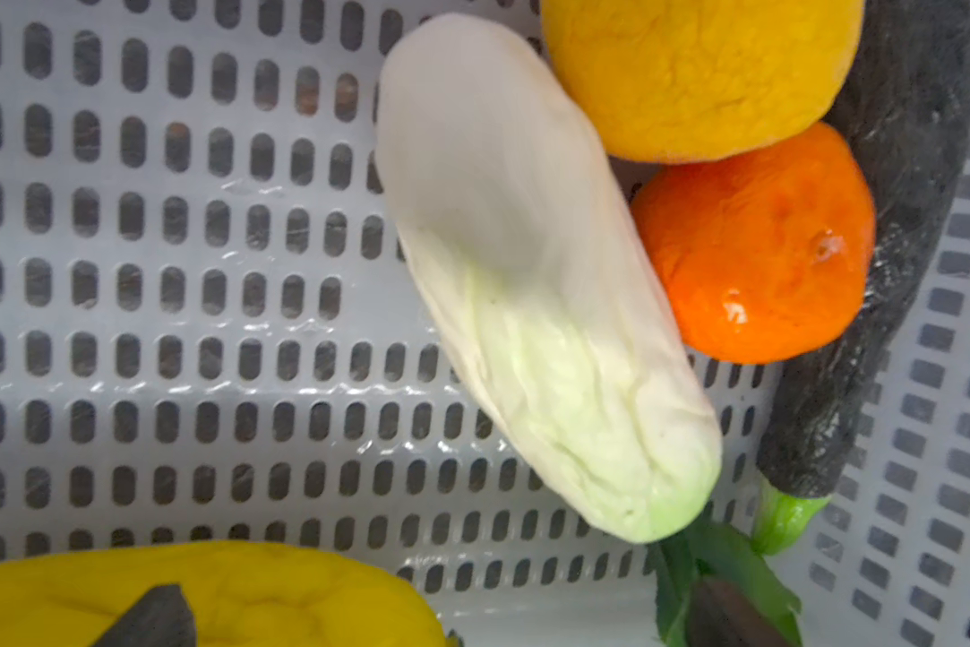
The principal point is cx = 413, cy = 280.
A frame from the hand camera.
in camera coordinates (x right, y up, z backward), what is the position of the white vegetable? use mm. (22, -1, -120)
In mm, how far is the dark eggplant from the fingertips along x, y and z, given camera axes x right, y up, z backward? Positive values mean it lies in that axis's positive direction from the fingertips. (119, 91, -57)
